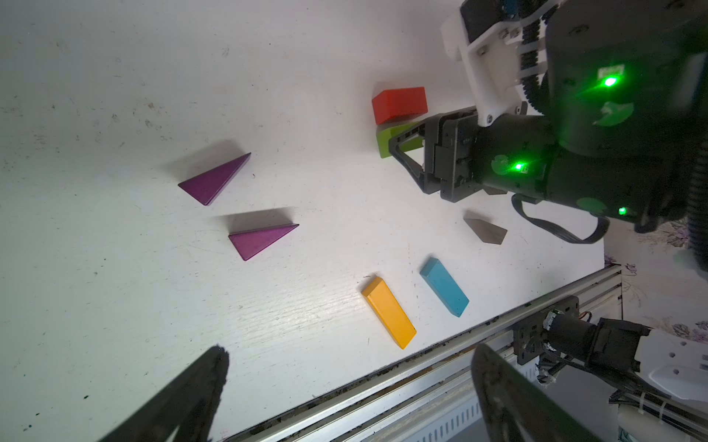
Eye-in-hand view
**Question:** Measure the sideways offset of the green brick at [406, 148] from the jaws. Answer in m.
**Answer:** 0.063 right

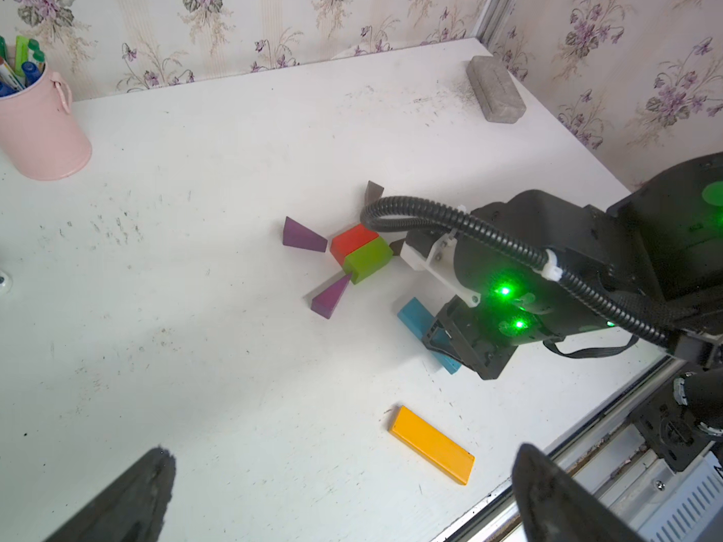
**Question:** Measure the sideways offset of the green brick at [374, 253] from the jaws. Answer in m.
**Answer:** 0.041 right

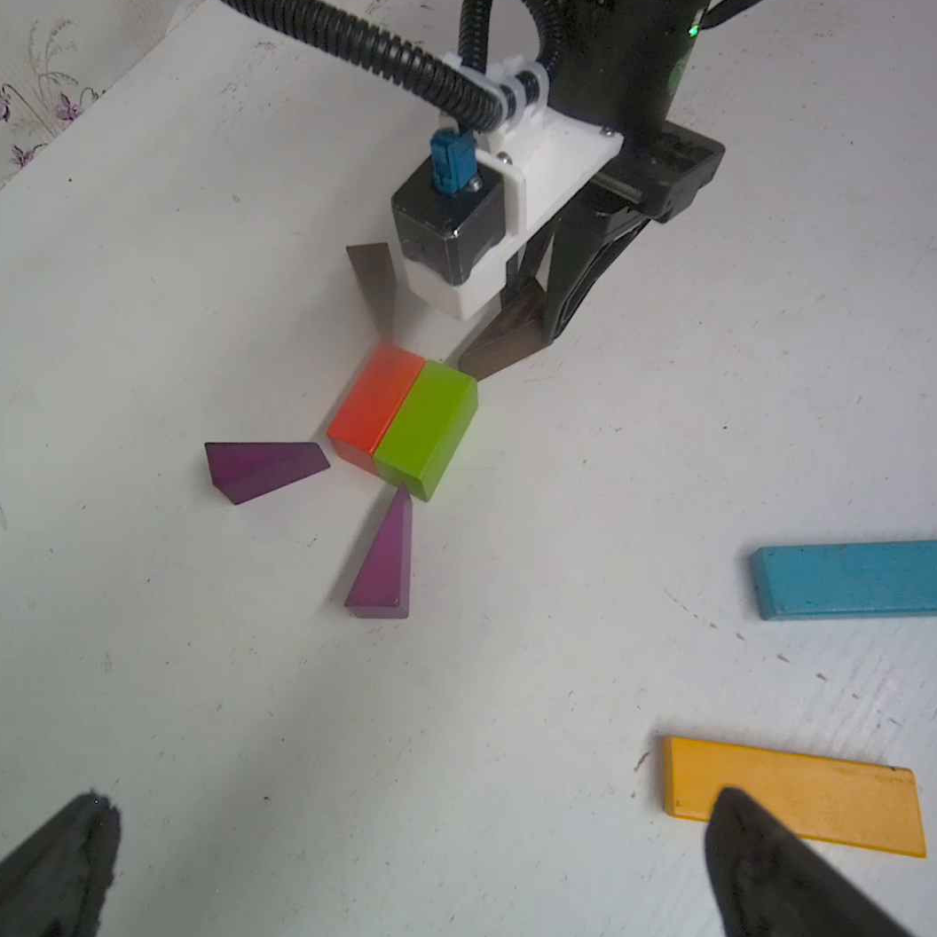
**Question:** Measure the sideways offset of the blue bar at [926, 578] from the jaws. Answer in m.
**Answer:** 0.224 right

